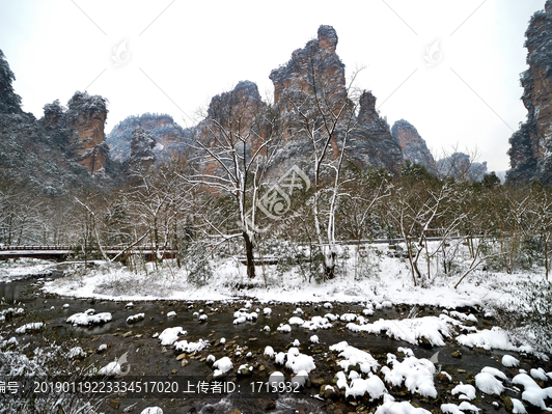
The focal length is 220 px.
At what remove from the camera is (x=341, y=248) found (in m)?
15.0

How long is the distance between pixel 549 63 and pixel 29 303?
3390 inches

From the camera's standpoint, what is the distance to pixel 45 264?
2572cm

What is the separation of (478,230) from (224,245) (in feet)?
53.7

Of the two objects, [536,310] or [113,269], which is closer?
[536,310]

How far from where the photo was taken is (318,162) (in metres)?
12.7

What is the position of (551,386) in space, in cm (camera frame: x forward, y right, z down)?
(433, 541, 351)

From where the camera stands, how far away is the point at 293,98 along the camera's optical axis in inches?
541

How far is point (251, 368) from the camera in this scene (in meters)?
5.24

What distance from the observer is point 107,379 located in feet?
16.3

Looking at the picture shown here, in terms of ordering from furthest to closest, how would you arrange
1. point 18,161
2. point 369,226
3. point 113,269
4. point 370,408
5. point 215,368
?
point 18,161
point 369,226
point 113,269
point 215,368
point 370,408

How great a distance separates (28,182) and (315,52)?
52.4m

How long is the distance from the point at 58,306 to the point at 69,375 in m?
10.7

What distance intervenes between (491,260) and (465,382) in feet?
38.5

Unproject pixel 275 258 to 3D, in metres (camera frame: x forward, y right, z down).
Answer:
(14.26, 0.00, 3.29)

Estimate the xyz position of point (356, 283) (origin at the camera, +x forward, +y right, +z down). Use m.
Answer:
(11.56, 4.19, 3.97)

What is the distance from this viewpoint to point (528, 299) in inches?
300

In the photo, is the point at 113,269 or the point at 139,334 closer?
the point at 139,334

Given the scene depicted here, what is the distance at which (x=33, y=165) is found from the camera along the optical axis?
1848 inches

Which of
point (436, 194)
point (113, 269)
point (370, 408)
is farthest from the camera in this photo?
point (113, 269)

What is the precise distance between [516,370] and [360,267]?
7.92 metres

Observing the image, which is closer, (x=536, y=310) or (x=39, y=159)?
(x=536, y=310)

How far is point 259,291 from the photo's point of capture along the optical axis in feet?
39.0
